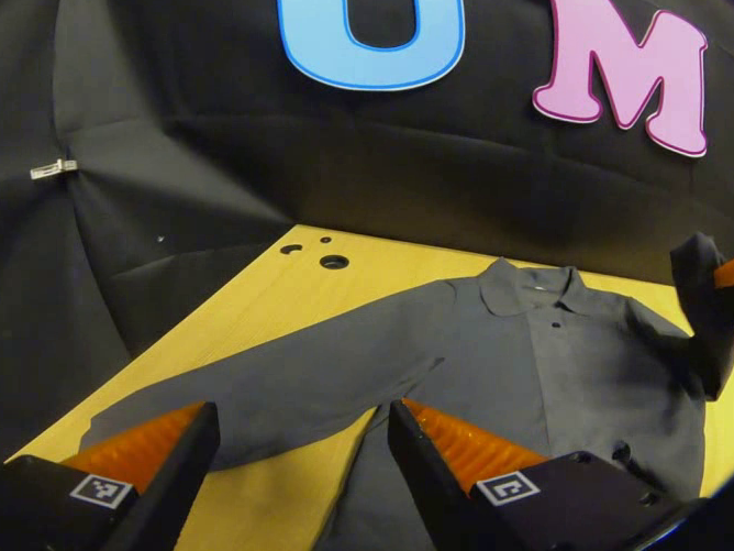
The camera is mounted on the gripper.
camera to the point at (x=49, y=425) distance pls
(Unit: cm) No need to be exact.
47 cm
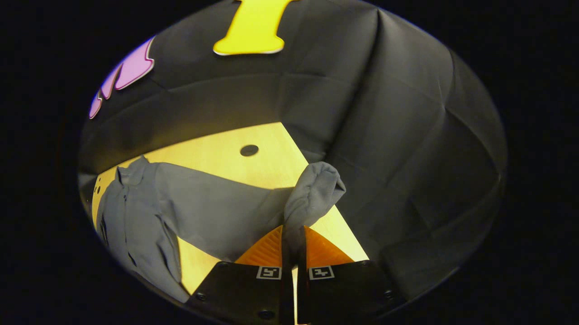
camera to the point at (x=365, y=241) distance pls
(Unit: cm) No need to be exact.
53 cm
